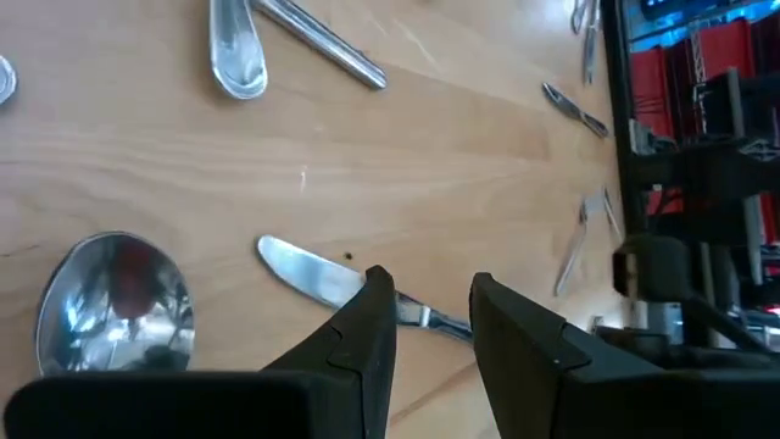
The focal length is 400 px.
Depth of the knife seen at (319, 274) from the viewer? About 7.1 in.
Within 1 in, is the end effector aimed at the knife seen at (319, 274)? No.
